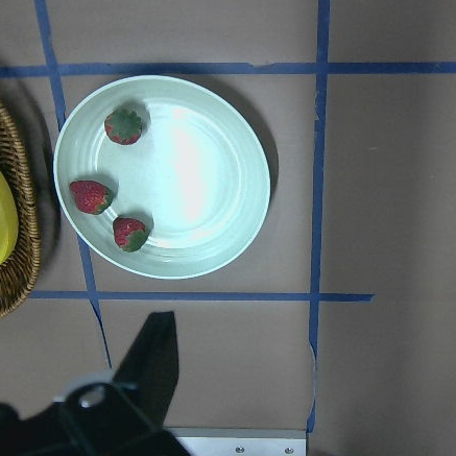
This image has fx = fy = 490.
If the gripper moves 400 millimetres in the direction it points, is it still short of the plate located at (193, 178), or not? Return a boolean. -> False
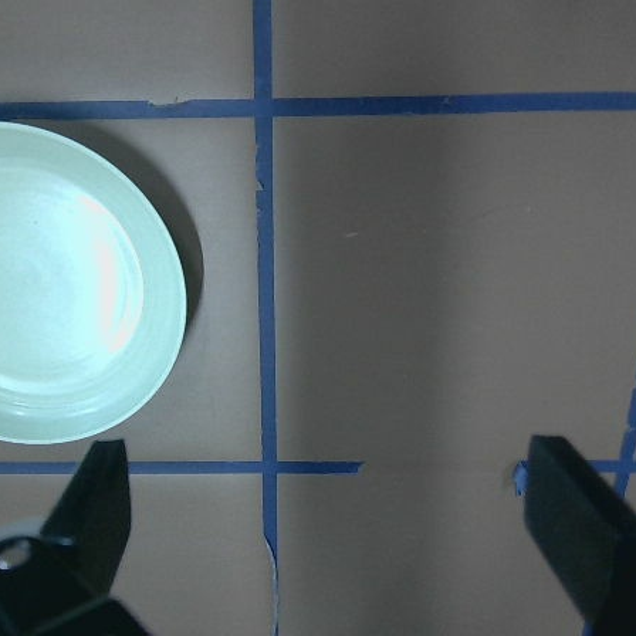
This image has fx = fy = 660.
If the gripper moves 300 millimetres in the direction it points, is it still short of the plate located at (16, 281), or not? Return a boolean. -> False
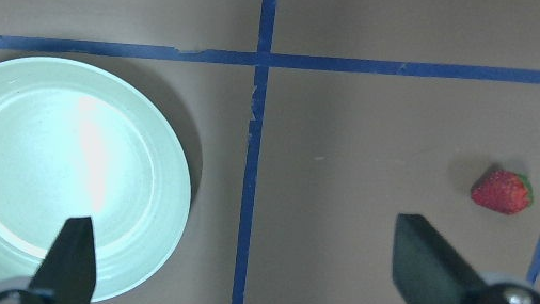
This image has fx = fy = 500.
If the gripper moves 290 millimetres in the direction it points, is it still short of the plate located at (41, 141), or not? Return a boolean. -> False
